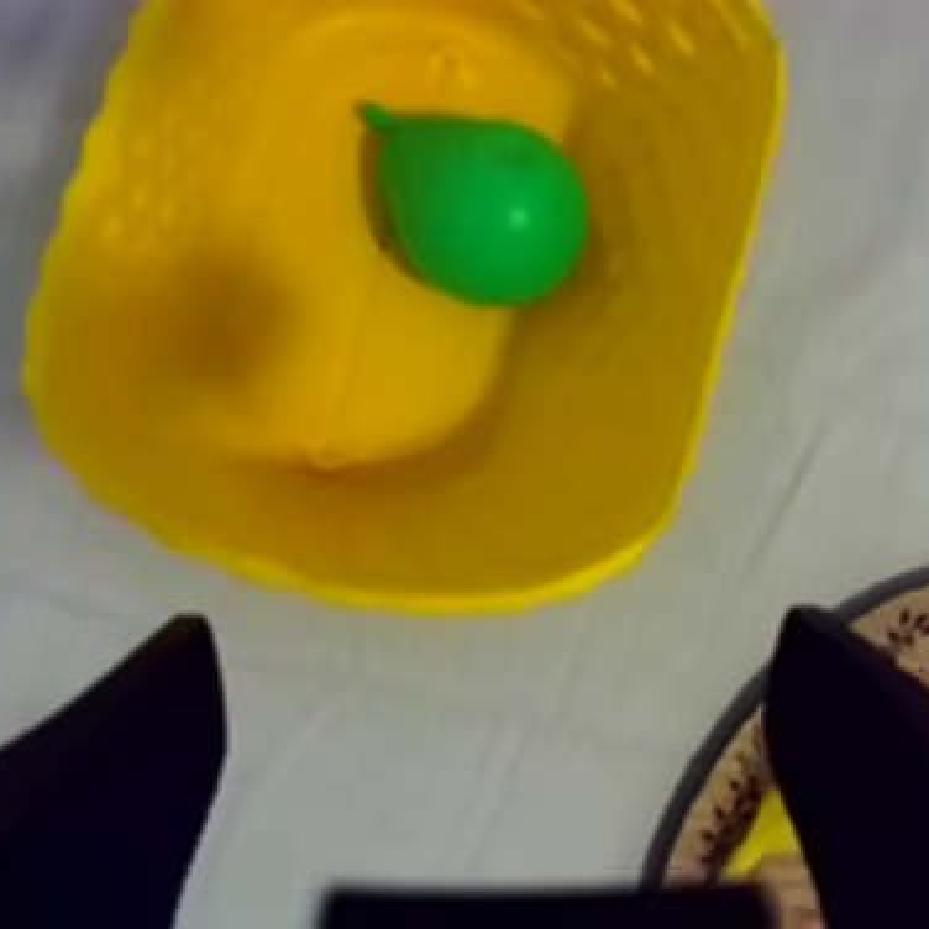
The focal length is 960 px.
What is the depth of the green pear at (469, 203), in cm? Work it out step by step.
Physical size ≈ 6.3 cm
Edge pixels: (458, 300), (480, 119)
Size in pixels = √((480 − 458)² + (300 − 119)²) = 182 px
Depth = focal length × physical size ÷ size in pixels = 960 × 6.3 ÷ 182 = 33.2 cm
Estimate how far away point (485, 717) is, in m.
0.385
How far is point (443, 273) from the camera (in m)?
0.322
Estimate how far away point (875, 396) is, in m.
0.411
